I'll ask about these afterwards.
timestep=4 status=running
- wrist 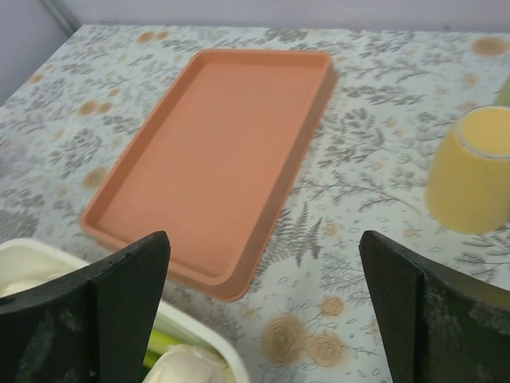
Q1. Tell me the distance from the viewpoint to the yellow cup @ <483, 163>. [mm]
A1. Looks like 255 millimetres.

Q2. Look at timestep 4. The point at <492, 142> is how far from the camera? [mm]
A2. It's roughly 255 millimetres from the lens.

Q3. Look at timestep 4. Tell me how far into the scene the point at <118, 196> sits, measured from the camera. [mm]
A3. It's 460 millimetres away.

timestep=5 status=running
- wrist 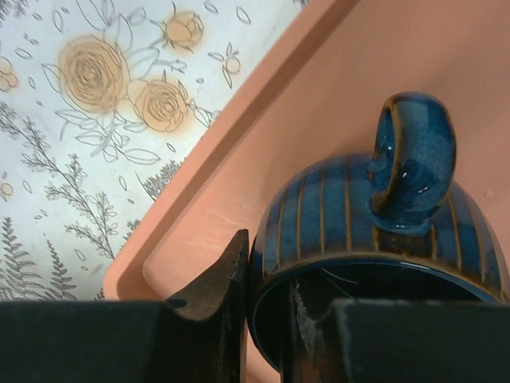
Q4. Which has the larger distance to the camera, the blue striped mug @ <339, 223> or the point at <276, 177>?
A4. The point at <276, 177> sits farther back.

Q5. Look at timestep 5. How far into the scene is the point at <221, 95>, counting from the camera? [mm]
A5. Depth: 179 millimetres.

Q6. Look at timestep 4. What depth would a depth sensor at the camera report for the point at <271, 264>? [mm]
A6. 364 millimetres from the camera.

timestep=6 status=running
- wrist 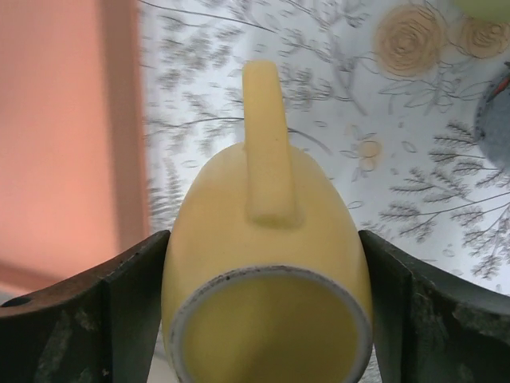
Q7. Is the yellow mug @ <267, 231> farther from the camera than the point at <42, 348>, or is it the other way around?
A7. The yellow mug @ <267, 231>.

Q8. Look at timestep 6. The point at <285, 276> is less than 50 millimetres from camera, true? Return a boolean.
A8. false

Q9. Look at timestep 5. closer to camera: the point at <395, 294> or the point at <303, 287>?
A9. The point at <303, 287> is the nearer one.

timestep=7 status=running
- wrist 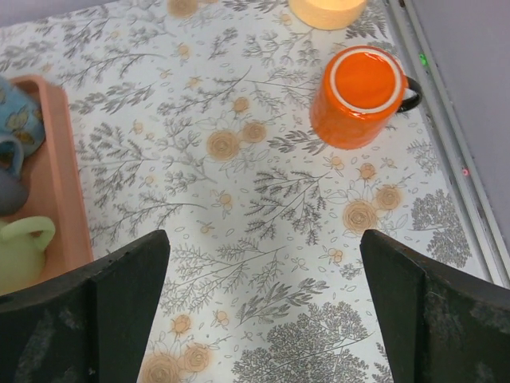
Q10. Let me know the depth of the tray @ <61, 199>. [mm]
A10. Maybe 375 millimetres.

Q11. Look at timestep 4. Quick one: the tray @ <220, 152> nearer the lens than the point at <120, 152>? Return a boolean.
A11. true

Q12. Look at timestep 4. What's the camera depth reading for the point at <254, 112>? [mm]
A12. Estimated at 477 millimetres.

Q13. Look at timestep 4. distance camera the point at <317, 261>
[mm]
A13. Estimated at 352 millimetres.

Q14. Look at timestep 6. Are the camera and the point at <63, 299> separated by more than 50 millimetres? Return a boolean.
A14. true

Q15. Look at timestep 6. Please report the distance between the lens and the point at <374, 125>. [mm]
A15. Looks like 215 millimetres.

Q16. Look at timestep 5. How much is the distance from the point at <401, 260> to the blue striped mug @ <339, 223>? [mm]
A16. That's roughly 18 millimetres.

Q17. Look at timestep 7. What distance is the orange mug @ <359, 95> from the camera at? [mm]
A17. Close to 335 millimetres.

